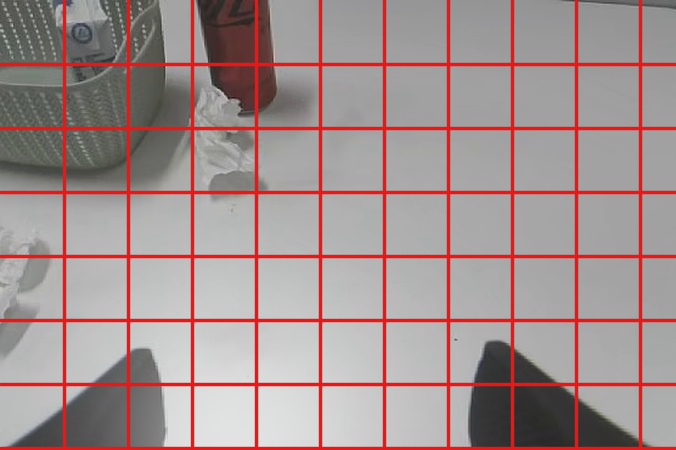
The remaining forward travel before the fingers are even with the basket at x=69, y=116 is 352 millimetres.
